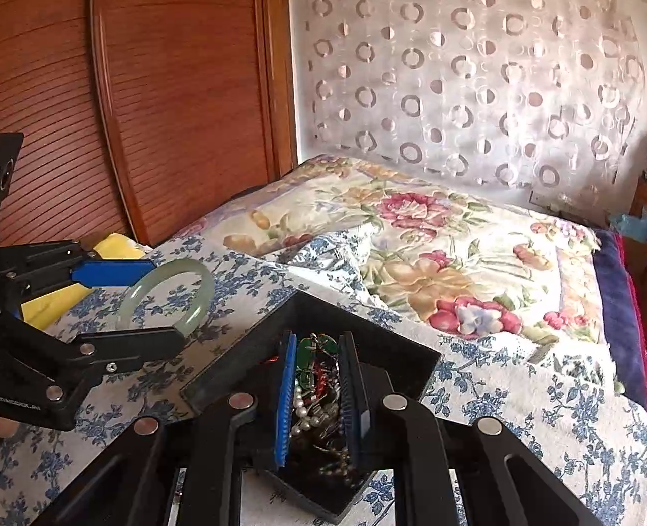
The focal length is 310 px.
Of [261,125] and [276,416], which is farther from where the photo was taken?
[261,125]

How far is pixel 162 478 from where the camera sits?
55mm

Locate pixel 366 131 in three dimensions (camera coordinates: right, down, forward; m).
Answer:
(0.300, -0.909, 1.997)

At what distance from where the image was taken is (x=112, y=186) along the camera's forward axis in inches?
30.06

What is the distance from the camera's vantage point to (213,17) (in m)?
0.795

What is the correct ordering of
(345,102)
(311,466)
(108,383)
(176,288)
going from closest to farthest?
(311,466) < (108,383) < (176,288) < (345,102)

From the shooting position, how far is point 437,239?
0.933 m

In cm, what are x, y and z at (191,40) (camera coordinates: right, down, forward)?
(-44.2, -75.6, 77.4)

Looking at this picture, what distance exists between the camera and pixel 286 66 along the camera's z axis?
1866 mm

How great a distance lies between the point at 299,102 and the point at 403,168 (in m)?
0.924

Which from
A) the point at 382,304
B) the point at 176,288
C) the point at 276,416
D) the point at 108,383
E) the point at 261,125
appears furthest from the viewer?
the point at 261,125

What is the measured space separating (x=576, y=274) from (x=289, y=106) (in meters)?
2.067

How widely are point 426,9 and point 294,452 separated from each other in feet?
6.897

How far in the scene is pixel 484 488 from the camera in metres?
0.049

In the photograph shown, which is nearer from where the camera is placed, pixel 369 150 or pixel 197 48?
pixel 197 48

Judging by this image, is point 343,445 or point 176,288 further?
point 176,288

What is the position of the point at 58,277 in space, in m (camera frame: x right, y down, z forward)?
(-0.163, 0.009, 0.138)

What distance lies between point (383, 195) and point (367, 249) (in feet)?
1.384

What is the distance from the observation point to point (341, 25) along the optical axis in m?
1.621

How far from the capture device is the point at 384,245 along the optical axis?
905 mm

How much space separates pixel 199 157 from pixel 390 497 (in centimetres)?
112.1

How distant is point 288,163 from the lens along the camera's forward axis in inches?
62.63

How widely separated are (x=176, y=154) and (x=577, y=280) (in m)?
1.376
